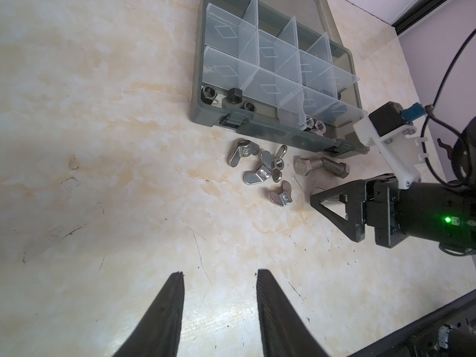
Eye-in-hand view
**Starting from the current fingertip position, how should the arm move in the gripper frame to reach the open smoky grey organizer case at 196,76? Answer in a sentence.**
To land the fingertips on the open smoky grey organizer case at 196,76, translate the gripper 2.3 cm to the left, 7.6 cm up and 19.3 cm forward.

